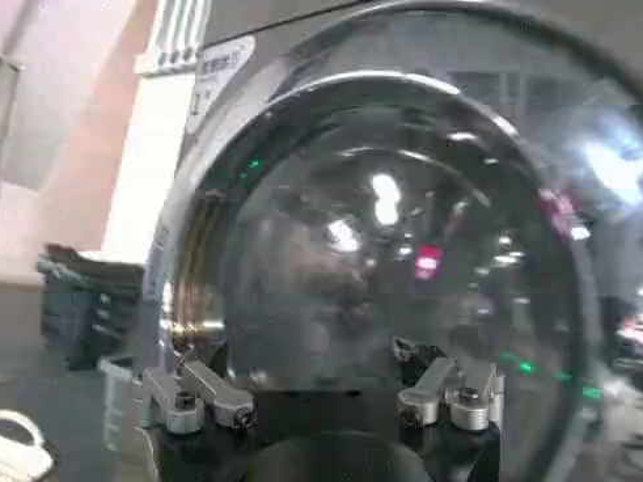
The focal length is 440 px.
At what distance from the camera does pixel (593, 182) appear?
Roughly 318 millimetres.
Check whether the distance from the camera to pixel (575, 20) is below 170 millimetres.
No.
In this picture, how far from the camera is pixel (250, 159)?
Roughly 516 millimetres.
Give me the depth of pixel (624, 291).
Roughly 302 millimetres.
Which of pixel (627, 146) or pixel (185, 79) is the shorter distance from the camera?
Pixel (627, 146).
